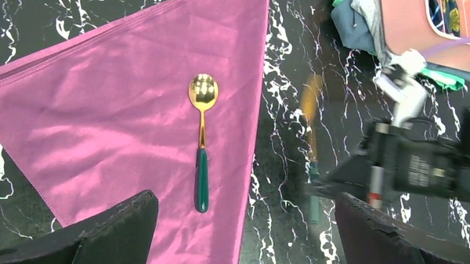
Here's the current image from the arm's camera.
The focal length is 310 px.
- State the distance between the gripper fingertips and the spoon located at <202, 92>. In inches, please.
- Looks like 11.5 in.
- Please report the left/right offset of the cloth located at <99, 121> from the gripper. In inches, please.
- My estimate is 7.2 in to the left.
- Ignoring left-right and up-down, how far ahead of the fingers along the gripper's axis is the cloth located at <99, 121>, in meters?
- It's 0.190 m.
